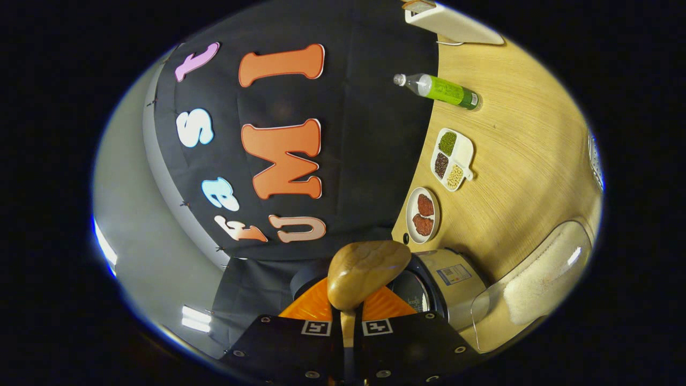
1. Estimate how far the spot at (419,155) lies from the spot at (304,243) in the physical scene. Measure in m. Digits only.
0.858
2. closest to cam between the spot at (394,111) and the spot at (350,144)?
spot at (394,111)
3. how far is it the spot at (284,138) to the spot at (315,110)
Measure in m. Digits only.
0.160
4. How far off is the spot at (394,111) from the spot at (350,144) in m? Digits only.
0.210
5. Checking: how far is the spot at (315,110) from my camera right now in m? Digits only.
0.496
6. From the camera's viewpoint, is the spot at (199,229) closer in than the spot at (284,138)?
Nope
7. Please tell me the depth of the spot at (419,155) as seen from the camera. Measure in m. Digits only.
0.633
